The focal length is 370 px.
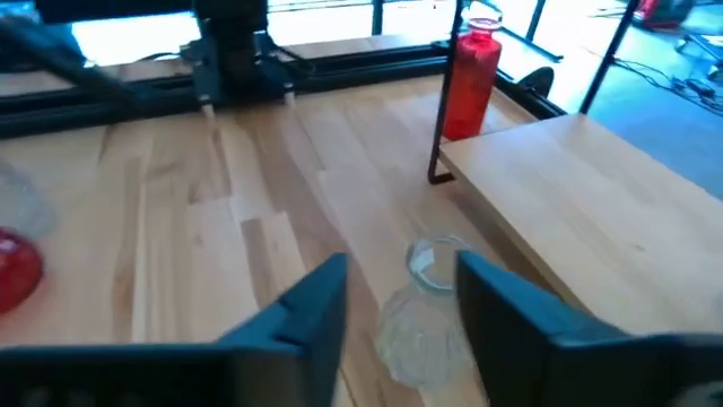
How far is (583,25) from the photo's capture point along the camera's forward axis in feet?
11.129

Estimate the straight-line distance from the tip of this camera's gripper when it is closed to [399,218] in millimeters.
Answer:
249

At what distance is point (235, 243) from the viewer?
32.6cm

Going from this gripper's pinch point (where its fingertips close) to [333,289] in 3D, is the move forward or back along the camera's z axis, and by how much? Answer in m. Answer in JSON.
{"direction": "back", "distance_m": 0.030}

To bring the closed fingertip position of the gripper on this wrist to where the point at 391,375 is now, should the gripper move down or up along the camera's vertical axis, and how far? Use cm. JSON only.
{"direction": "down", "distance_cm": 9.9}

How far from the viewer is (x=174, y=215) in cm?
34.8

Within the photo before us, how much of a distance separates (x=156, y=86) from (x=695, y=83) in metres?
3.481

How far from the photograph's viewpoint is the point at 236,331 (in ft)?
0.202

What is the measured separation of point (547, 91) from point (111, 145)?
59.0cm

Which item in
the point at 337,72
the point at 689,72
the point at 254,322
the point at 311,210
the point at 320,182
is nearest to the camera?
the point at 254,322

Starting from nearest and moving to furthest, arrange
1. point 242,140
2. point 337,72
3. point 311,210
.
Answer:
point 311,210
point 242,140
point 337,72

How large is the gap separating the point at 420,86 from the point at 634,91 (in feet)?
8.946

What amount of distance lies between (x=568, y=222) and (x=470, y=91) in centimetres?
19.2

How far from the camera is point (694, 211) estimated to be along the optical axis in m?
0.313

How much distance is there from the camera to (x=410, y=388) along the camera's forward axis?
0.802 ft

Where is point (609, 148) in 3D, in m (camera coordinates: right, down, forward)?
(0.250, -0.057, 0.378)

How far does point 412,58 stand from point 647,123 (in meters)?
2.292

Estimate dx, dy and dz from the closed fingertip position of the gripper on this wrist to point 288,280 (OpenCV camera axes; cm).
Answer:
(-7.6, 4.5, 19.2)

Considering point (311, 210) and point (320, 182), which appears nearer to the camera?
point (311, 210)

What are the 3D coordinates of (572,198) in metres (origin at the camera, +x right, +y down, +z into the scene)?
(0.179, -0.005, 0.321)

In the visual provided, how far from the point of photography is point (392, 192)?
38.5 cm

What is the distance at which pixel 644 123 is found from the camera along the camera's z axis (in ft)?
7.265

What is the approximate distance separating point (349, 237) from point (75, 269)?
0.229 metres

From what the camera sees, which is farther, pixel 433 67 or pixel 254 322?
pixel 433 67

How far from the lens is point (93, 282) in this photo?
29.1cm

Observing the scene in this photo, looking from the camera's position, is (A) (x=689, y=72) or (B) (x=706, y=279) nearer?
(B) (x=706, y=279)

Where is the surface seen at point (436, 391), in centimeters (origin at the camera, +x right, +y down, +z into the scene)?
(4.5, 12.5, 24.3)
